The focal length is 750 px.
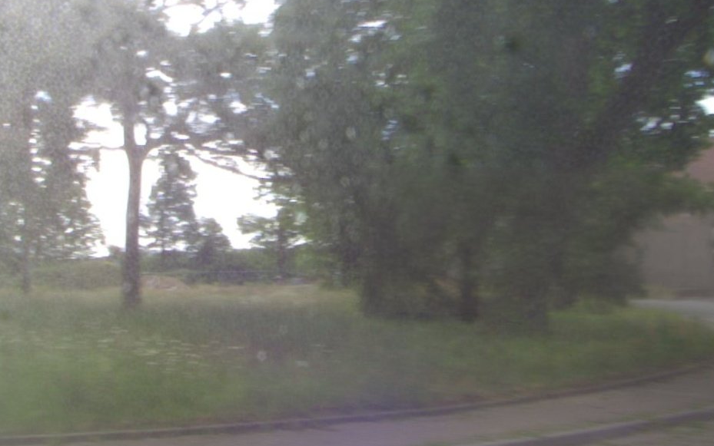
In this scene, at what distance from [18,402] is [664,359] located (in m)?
9.98

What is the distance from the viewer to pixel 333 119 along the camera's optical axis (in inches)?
551

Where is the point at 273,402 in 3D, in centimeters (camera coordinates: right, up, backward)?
(-88, -182, -781)

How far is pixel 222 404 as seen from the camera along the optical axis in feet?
25.2

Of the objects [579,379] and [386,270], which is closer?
[579,379]

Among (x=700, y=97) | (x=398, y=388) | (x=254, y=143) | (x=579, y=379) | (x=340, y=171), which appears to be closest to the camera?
(x=398, y=388)

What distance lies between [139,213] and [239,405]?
16330mm

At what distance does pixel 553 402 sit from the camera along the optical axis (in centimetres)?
946

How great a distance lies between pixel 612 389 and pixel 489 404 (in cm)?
245

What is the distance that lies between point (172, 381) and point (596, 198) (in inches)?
1314

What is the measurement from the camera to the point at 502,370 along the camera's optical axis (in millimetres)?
10590

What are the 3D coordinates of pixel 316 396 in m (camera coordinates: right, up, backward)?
(-0.45, -1.82, -8.14)

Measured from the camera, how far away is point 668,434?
8313 millimetres

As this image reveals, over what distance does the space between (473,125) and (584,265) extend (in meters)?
7.72

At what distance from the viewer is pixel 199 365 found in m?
9.77

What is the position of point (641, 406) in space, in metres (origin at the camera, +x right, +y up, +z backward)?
(3.31, -2.11, -9.48)

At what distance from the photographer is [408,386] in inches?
352

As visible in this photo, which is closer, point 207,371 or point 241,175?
point 207,371

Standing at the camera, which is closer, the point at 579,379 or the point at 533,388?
the point at 533,388

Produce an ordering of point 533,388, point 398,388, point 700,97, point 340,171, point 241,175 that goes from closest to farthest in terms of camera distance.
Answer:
1. point 398,388
2. point 533,388
3. point 340,171
4. point 700,97
5. point 241,175

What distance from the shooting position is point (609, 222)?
38778 mm

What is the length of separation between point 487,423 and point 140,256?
54.6 feet

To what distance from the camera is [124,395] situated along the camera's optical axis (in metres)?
7.57
